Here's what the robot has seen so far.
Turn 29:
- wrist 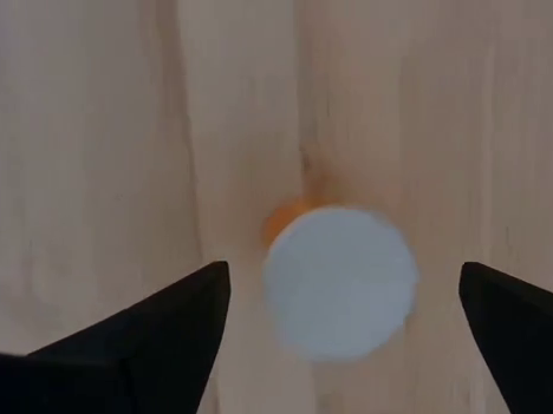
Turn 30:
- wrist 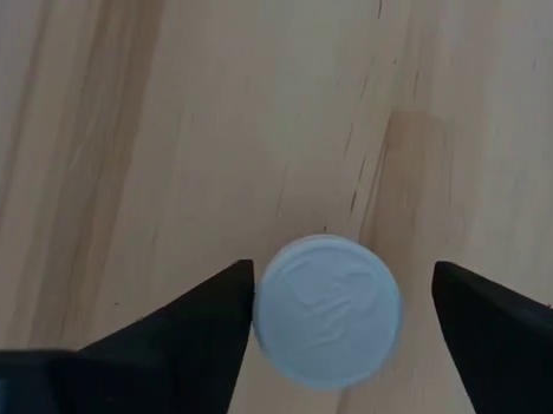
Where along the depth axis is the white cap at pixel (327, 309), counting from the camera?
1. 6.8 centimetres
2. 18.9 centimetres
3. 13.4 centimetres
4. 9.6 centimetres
4
